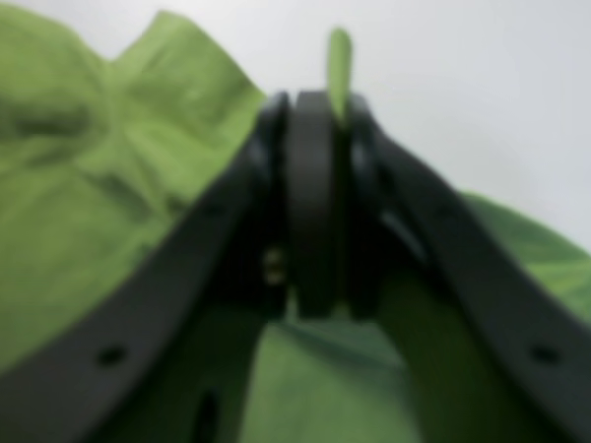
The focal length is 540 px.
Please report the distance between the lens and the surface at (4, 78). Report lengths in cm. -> 19.3 cm
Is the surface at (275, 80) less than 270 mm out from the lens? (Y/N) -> Y
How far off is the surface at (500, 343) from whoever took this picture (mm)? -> 60 mm
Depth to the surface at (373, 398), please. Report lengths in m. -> 0.169 m
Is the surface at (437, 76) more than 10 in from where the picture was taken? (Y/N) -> N
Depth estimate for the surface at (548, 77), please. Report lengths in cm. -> 16.9 cm
